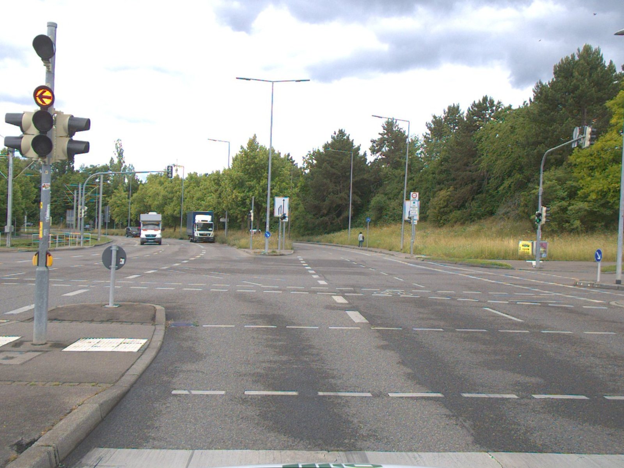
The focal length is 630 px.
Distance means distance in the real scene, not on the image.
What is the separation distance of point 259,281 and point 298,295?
4556mm

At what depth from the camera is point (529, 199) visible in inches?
2382

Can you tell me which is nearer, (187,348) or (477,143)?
(187,348)

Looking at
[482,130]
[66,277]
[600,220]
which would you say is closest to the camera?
[66,277]

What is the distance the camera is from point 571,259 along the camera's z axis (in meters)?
37.8

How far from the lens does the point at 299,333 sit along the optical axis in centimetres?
953

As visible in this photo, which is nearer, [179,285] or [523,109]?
[179,285]

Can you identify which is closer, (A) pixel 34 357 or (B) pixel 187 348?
(A) pixel 34 357

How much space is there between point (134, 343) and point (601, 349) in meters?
6.31

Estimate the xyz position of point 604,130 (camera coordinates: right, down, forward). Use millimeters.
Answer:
(23771, -8058, 51575)

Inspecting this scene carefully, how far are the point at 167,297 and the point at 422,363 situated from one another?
7.99m

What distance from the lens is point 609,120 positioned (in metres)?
51.3

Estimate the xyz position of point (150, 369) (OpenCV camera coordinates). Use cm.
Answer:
(-177, 141, 687)

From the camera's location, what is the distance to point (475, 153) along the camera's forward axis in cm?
7280

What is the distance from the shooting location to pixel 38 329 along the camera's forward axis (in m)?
9.10

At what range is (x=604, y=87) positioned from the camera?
52.6 meters

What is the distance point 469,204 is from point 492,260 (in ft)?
117

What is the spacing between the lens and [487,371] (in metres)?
7.10

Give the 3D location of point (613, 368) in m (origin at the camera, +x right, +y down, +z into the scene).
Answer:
(3.55, 1.50, 7.49)

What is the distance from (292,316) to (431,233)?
55.5m

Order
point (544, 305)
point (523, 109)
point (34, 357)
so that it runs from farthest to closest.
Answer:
point (523, 109), point (544, 305), point (34, 357)

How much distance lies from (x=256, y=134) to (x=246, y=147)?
68.8 inches

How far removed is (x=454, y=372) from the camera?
708 centimetres
